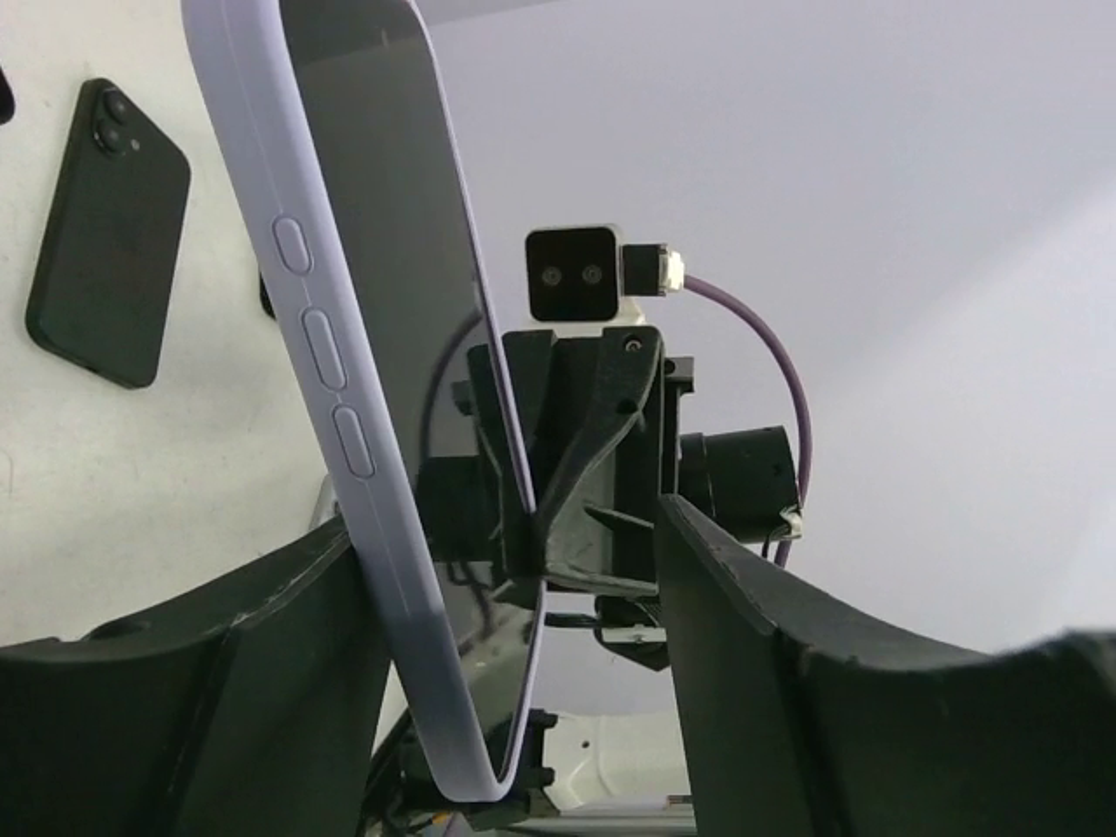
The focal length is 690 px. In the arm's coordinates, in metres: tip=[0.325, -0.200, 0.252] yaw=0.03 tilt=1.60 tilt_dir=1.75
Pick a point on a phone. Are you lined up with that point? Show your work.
Phone: at (98, 304)
Going straight down, the gripper lands: left of the picture
Error right in the picture ≈ 0.018 m
Error up in the picture ≈ 0.177 m
Picture right, in the arm's axes = (cos(yaw), sin(yaw)) = (cos(0.03), sin(0.03)) = (1.000, 0.030)
Picture up, in the arm's axes = (-sin(yaw), cos(yaw)) = (-0.030, 1.000)
Move = error right × picture right + error up × picture up = 0.018 × (1.000, 0.030) + 0.177 × (-0.030, 1.000) = (0.013, 0.178) m
Goal = tip + move = (0.325, -0.200) + (0.013, 0.178) = (0.338, -0.022) m
Distance to move = √(0.013² + 0.178²) = 0.178 m
Lined up (within 0.02 m)? 0.178 ≥ 0.02, so no
